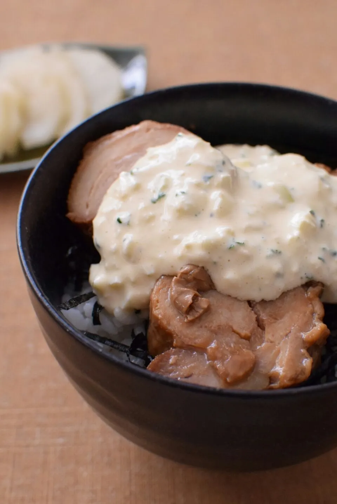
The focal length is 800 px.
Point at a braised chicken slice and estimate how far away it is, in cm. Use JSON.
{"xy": [235, 332], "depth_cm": 25.9}
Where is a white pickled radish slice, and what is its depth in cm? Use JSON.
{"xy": [98, 77], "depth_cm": 44.0}
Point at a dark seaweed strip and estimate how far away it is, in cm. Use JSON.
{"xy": [106, 342], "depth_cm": 28.2}
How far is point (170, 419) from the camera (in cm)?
24.0
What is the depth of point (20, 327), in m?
0.34
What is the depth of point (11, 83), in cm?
42.6
